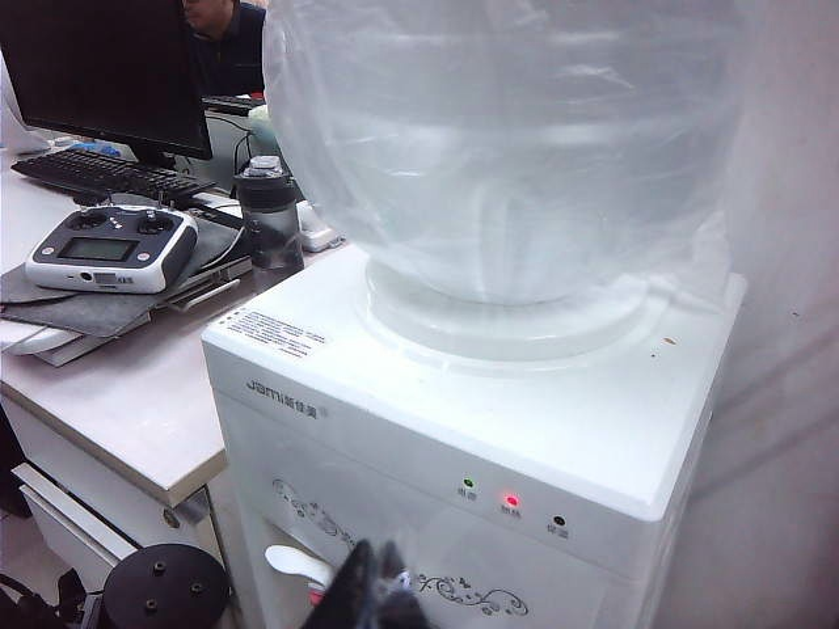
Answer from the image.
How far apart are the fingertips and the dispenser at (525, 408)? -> 0.231 m
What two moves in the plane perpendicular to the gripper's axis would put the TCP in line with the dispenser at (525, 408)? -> 0.057 m right, then 0.128 m down
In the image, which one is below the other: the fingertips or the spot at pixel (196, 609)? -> the spot at pixel (196, 609)
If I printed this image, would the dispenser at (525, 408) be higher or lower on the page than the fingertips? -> higher
